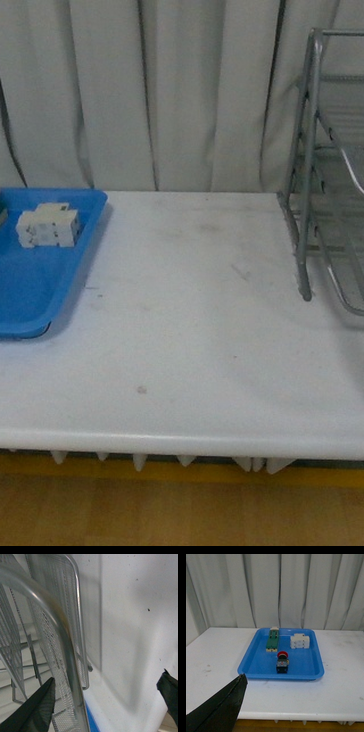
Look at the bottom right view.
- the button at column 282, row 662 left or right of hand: Left
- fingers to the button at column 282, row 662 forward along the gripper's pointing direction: 31 centimeters
